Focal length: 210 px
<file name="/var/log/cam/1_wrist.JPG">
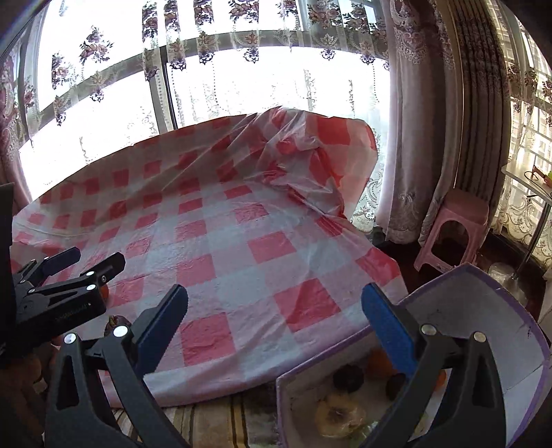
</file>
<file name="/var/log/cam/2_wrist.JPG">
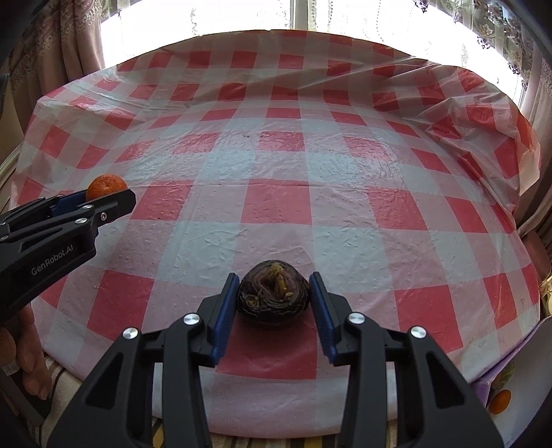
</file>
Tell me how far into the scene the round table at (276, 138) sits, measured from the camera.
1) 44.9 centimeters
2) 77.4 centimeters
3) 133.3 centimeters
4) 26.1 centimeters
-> 4)
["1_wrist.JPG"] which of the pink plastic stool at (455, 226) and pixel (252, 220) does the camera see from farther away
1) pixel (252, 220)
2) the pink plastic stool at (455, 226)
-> 2)
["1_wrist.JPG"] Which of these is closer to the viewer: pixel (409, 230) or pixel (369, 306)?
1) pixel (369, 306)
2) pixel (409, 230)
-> 1)
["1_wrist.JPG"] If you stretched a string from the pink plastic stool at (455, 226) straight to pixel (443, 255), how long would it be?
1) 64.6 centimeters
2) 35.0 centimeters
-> 2)
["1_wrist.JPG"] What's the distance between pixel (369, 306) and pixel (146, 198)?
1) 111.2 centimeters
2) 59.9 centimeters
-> 2)
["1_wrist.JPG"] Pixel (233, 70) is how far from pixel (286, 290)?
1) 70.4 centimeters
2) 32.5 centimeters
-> 1)
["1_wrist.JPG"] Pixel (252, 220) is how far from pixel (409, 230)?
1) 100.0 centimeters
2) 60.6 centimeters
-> 1)
